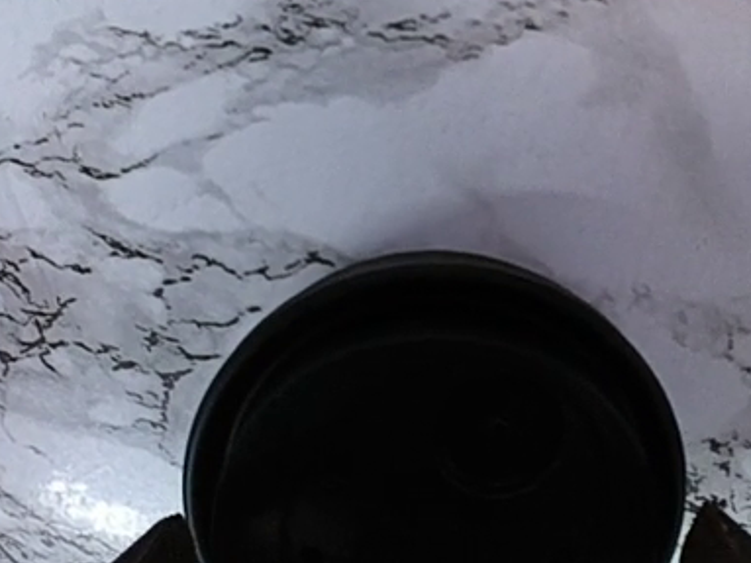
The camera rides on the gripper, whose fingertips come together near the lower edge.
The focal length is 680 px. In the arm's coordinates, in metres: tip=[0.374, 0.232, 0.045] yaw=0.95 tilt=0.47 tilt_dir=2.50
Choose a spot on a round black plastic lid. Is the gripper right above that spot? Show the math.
Round black plastic lid: pixel (434, 475)
Spot straight below the gripper: (440, 559)
Offset right in the picture ≈ -0.001 m
Offset up in the picture ≈ 0.015 m
Picture right, in the arm's axes = (cos(yaw), sin(yaw)) = (cos(0.95), sin(0.95)) = (0.582, 0.813)
Picture up, in the arm's axes = (-sin(yaw), cos(yaw)) = (-0.813, 0.582)
Move = offset right * picture right + offset up * picture up = -0.001 * (0.582, 0.813) + 0.015 * (-0.813, 0.582) = (-0.013, 0.008) m
New position = tip + move = (0.374, 0.232) + (-0.013, 0.008) = (0.361, 0.240) m
Distance to move = sqrt((-0.013)^2 + 0.008^2) = 0.015 m
Lined up (within 0.02 m)? 0.015 < 0.02, so yes
